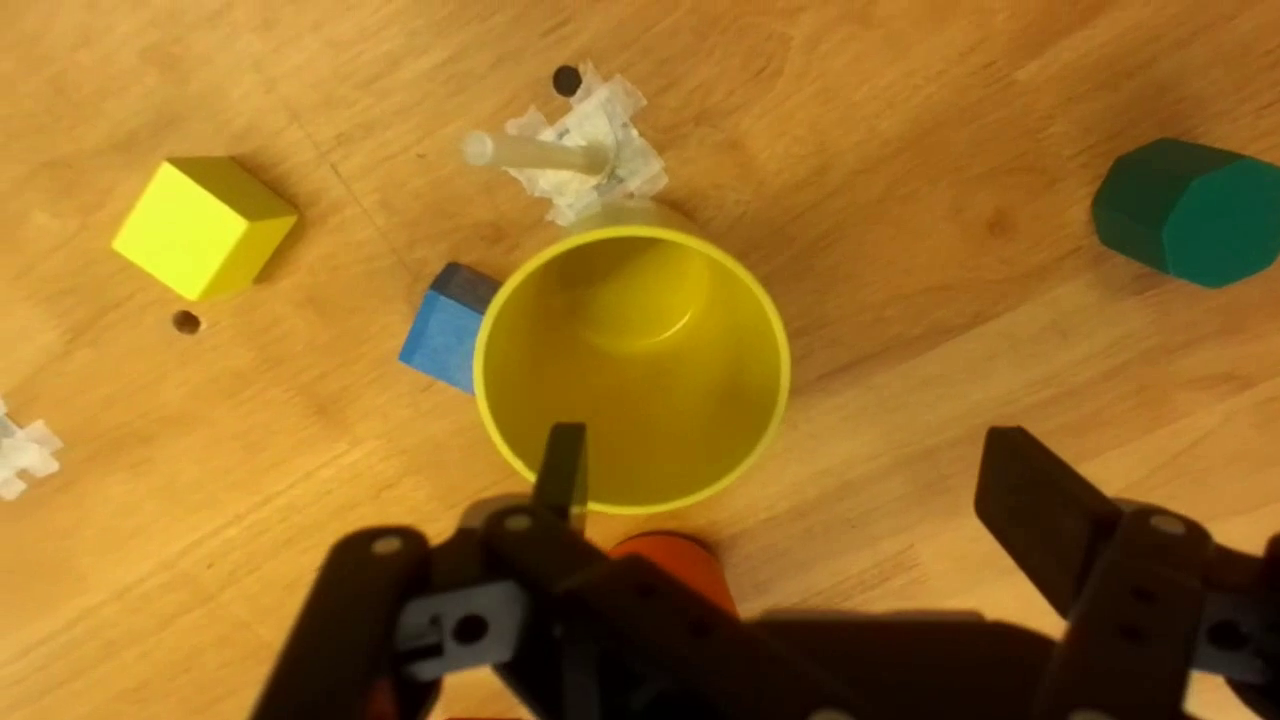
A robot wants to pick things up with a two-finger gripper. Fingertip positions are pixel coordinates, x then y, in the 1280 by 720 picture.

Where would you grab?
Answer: [[592, 451], [745, 205]]

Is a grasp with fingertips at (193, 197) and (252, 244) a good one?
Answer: No

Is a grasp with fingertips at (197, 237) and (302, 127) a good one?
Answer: No

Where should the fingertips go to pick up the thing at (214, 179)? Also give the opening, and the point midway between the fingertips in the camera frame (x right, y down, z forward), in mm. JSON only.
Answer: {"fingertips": [[144, 164], [296, 275]], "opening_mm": 55, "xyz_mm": [-137, -47, 240]}

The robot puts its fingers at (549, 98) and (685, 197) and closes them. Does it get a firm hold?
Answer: No

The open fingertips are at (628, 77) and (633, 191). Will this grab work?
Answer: No

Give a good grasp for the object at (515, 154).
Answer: [[506, 188], [550, 101]]

